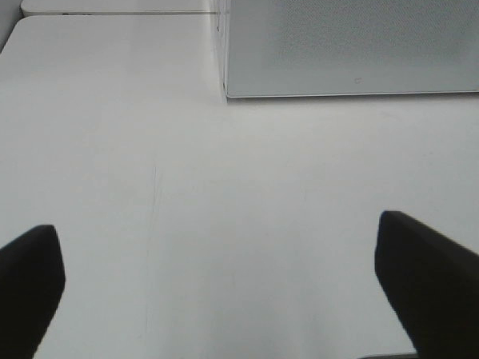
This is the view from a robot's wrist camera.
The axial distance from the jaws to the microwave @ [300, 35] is 39.3 cm.
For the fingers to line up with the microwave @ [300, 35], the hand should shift 10.1 cm right.
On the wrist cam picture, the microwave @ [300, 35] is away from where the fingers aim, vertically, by 3.2 cm up.
